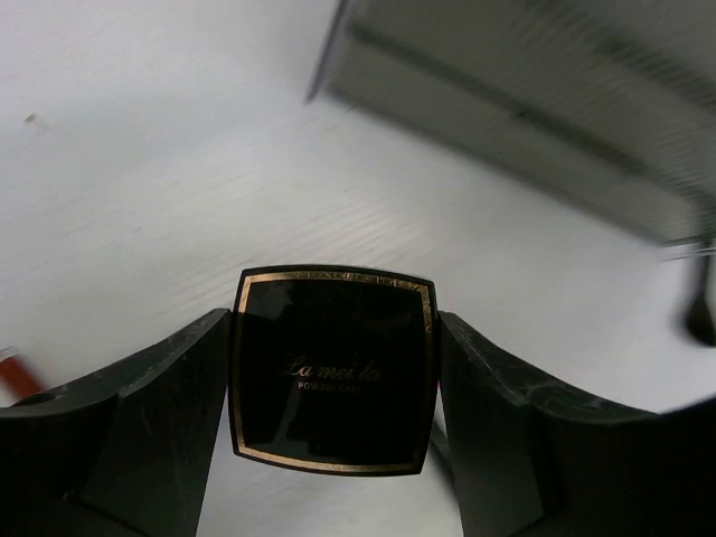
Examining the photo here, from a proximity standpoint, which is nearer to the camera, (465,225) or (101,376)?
(101,376)

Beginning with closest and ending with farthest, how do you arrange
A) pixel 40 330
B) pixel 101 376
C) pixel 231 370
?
pixel 101 376
pixel 231 370
pixel 40 330

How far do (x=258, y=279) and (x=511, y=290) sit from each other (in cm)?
16.7

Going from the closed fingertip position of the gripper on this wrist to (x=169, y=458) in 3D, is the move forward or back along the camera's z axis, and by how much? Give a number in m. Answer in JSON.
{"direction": "back", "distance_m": 0.052}

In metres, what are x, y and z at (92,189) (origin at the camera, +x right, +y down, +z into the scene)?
(-0.119, -0.038, 0.201)

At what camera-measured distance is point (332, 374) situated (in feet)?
0.42

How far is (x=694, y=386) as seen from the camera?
275mm

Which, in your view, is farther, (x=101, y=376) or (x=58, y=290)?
(x=58, y=290)

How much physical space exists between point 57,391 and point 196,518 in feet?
0.18

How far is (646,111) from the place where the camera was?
0.17 metres

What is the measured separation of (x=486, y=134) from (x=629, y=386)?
0.576 feet

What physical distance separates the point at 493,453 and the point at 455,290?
157 millimetres

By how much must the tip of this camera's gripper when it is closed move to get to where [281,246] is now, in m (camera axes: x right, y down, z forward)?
(-0.029, -0.030, 0.070)

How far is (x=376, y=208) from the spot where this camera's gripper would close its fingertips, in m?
0.10

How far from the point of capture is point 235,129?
0.22m

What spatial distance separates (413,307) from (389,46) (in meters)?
0.12

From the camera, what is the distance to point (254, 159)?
0.22 meters

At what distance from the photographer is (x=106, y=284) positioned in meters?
0.20

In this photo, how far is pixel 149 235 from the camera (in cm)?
20.4

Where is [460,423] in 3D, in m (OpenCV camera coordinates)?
(0.029, 0.040, 0.116)

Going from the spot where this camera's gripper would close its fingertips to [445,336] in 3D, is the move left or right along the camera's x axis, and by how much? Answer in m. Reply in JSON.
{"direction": "right", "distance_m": 0.035}

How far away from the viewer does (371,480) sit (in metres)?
0.22

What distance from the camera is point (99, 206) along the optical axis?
0.658 feet

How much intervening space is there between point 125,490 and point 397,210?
7.39 inches

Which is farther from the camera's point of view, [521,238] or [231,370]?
[521,238]

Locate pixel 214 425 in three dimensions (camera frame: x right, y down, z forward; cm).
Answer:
(-4.0, 4.5, 12.9)

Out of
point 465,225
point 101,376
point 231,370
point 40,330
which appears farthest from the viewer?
point 465,225
